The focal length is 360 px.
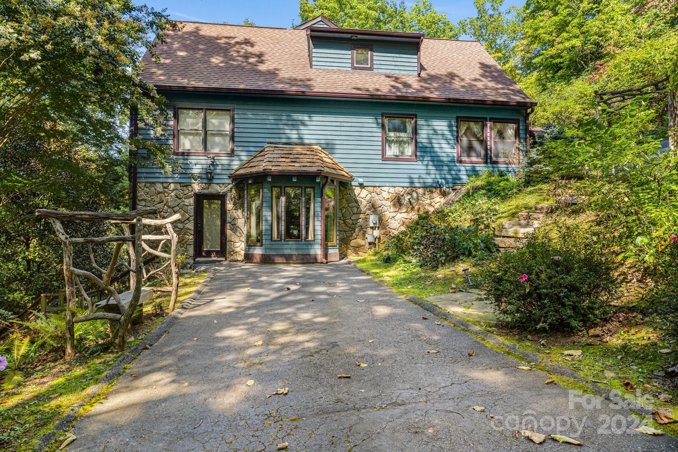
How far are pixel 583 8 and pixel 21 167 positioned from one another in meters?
28.5

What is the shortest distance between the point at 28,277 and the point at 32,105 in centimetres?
471

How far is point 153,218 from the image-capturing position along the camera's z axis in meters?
13.4

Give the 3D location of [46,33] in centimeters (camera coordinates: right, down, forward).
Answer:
(-532, -350, 648)

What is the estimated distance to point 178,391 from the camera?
334 centimetres

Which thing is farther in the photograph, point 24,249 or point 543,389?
point 24,249

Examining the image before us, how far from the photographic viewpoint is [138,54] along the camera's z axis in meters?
8.80

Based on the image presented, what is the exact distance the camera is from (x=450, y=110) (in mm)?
14578

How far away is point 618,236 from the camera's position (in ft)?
16.3

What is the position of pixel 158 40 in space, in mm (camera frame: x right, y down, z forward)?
(-7847, -8056, 15539)

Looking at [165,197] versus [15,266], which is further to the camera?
[165,197]

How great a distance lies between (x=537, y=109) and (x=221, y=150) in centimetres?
2051

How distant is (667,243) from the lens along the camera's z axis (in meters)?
4.17

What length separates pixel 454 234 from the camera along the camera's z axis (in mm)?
9430

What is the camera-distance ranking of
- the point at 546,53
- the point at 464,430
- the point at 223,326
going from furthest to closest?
1. the point at 546,53
2. the point at 223,326
3. the point at 464,430

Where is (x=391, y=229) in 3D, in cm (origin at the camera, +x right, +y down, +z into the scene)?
(208, 16, 1425)

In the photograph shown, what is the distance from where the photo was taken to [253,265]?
12.1 meters

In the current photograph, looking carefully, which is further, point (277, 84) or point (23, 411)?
point (277, 84)

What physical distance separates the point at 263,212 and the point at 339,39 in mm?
8247

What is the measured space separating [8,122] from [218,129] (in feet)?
22.7

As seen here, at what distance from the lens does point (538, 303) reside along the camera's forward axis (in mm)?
4277

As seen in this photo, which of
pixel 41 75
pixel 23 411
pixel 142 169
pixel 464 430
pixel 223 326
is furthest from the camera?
pixel 142 169

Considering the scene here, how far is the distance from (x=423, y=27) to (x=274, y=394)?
33.6 meters
